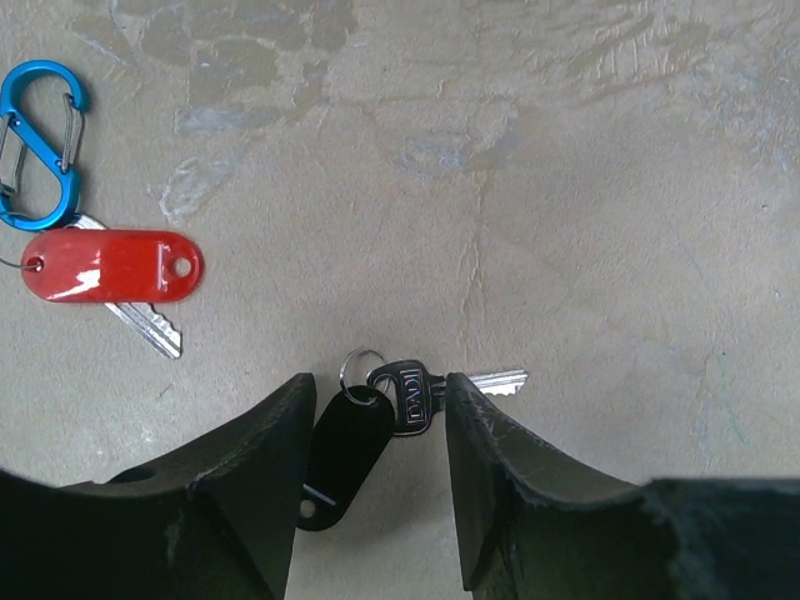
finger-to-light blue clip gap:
14.0 cm
